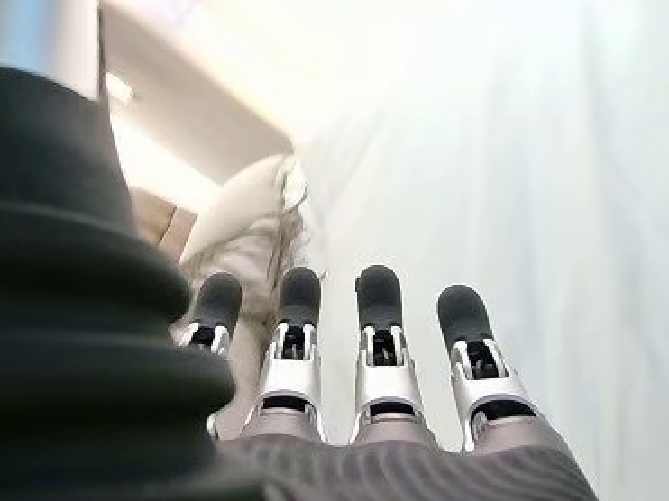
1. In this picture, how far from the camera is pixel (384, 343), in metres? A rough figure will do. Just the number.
0.14
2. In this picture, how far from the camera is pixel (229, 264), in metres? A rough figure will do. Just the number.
1.08
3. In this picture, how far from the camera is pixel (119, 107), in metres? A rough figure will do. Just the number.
2.33
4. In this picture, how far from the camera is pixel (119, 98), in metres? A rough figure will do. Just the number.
2.33
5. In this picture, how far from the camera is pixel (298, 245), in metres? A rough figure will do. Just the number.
1.17
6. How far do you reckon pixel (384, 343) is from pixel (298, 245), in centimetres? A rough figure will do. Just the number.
103
